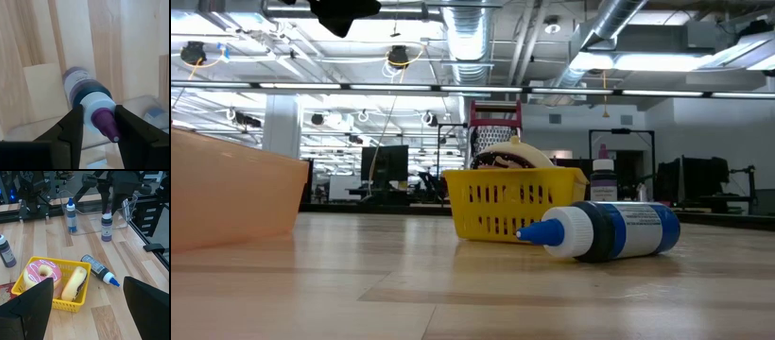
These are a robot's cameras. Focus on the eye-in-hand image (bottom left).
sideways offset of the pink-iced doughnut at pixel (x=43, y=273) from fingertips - left: 8.6 cm
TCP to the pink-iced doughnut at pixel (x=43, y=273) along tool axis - 21.5 cm
